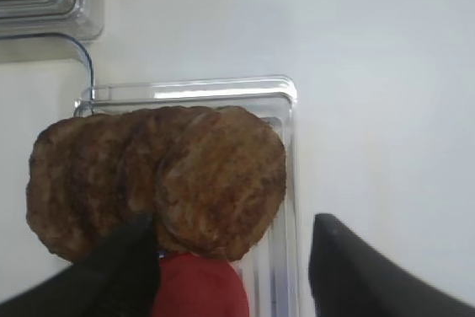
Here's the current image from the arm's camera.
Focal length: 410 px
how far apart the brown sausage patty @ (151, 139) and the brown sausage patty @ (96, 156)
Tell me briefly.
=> Roughly 3.0 cm in a straight line.
